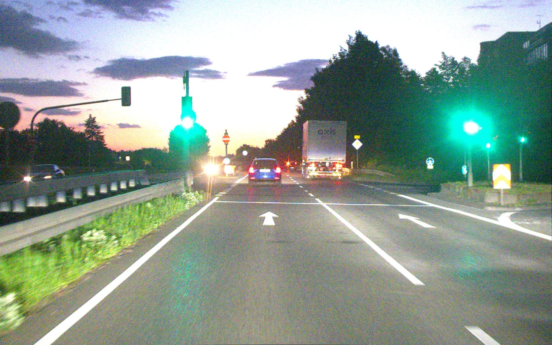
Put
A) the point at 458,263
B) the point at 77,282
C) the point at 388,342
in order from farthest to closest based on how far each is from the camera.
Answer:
the point at 458,263 → the point at 77,282 → the point at 388,342

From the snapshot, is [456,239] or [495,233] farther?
[495,233]

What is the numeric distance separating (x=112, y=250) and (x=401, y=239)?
254 inches

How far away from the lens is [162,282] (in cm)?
1169

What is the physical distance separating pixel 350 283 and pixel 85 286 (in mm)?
3136

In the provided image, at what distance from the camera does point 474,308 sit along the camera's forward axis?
10065 mm

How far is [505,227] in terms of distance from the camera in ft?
71.2

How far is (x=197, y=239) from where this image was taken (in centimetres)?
1739

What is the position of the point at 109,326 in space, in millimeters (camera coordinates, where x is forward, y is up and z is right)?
(8737, -1387, -1462)

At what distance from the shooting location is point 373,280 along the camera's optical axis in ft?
39.8

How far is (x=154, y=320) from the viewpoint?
9.08m

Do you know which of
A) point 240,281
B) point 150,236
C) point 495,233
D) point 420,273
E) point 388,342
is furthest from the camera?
point 495,233

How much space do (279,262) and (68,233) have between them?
9.76 ft

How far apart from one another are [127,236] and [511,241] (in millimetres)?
7221

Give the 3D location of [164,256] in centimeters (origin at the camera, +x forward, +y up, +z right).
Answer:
(1451, -129, -162)

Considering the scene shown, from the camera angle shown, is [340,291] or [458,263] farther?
[458,263]

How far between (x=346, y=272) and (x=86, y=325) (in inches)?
194

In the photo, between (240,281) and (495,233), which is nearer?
(240,281)

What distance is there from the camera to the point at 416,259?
14.7 meters

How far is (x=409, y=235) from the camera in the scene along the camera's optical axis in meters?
19.1

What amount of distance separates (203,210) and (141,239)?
967 cm

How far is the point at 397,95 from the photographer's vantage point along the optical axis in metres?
73.5

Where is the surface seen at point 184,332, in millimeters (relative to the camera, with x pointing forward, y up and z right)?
(8468, -1392, -768)
